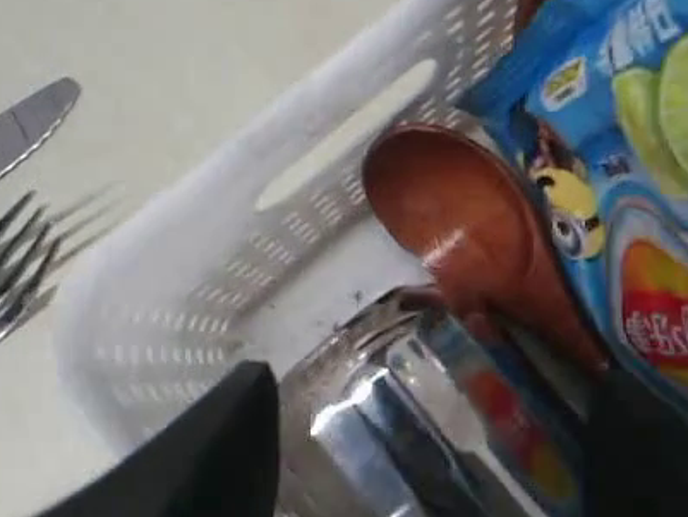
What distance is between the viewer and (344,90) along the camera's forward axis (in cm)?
17.7

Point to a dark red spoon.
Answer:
(457, 225)

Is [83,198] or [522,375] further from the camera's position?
[83,198]

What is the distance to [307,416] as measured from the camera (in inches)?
7.24

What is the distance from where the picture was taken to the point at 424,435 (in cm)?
17.9

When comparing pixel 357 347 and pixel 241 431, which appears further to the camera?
pixel 357 347

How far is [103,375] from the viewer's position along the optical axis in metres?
0.17

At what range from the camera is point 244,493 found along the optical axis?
10.3cm

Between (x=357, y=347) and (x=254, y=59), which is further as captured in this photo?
(x=254, y=59)

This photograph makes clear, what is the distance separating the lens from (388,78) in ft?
0.60

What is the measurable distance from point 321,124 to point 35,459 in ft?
0.46

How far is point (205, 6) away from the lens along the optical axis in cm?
27.5

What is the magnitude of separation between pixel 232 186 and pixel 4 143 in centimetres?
12.4

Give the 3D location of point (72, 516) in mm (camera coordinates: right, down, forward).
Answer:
(-24, 23, 79)

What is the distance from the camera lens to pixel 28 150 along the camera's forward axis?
0.27 metres

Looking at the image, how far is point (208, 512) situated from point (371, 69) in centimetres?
11.2

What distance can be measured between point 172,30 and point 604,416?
0.21 m

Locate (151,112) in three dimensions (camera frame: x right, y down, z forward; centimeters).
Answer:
(-6.0, -4.6, 27.0)
